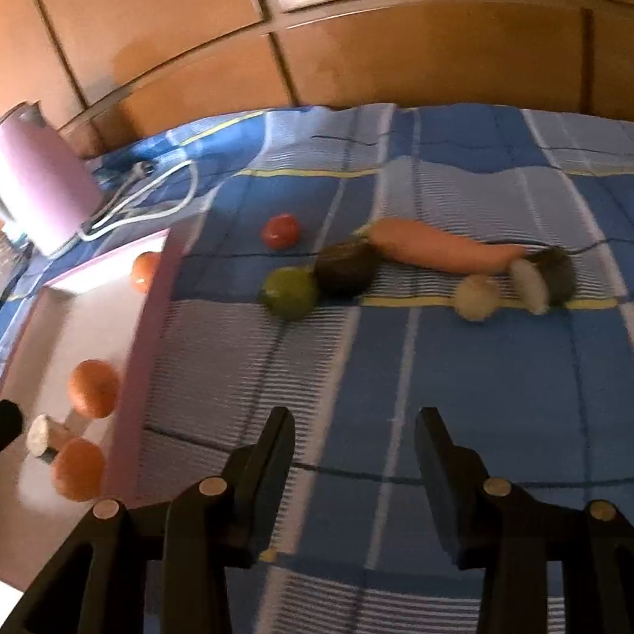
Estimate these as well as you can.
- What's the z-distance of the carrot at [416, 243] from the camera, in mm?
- ~226 millimetres
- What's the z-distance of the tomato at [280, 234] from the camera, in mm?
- ~270 millimetres
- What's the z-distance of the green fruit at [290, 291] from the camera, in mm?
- ~216 millimetres
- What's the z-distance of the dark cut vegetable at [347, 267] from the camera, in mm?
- ~227 millimetres
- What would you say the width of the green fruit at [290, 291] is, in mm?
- ~36 millimetres
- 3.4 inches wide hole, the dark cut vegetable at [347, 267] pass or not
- Yes
